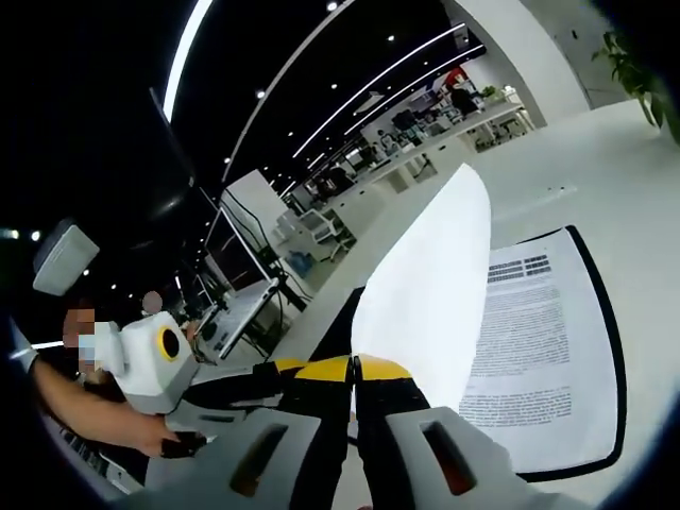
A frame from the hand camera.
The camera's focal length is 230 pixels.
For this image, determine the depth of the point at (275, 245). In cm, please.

Roughly 421cm.

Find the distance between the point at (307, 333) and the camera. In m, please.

Estimated at 0.52m.

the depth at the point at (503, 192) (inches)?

I'd say 17in.

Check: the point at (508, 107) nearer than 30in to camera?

No.

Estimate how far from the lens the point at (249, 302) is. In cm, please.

Close to 58cm.

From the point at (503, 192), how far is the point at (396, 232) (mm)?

351mm

